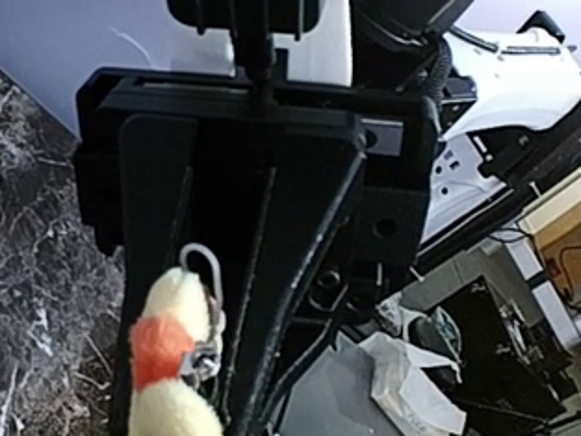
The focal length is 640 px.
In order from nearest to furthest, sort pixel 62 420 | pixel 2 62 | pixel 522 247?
pixel 62 420, pixel 2 62, pixel 522 247

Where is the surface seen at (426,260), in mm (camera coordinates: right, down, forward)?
(192, 62, 891)

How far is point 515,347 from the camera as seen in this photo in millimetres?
3420

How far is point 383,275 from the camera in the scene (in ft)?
0.625

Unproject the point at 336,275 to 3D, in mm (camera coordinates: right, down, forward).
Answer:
(13, 16, 183)

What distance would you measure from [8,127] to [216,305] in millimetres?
540

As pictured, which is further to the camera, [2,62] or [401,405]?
[401,405]

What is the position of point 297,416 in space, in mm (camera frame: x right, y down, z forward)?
(14, 233, 730)

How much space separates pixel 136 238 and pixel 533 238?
0.812 m

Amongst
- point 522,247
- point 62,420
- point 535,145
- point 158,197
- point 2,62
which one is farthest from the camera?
point 522,247

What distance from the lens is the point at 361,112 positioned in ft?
0.570

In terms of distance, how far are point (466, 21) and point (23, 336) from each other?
574mm

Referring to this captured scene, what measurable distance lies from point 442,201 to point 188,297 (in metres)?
0.781

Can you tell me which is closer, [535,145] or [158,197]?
[158,197]

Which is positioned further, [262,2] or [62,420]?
[62,420]

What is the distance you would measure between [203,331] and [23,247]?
45.5 cm

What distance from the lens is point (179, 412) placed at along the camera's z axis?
0.297ft

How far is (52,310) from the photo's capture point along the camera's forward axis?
0.504 metres

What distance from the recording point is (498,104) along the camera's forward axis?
369 mm

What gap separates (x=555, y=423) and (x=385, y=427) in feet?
9.023

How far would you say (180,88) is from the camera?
0.170 metres

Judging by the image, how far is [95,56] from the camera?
2.233 ft

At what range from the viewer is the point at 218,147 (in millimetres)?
154
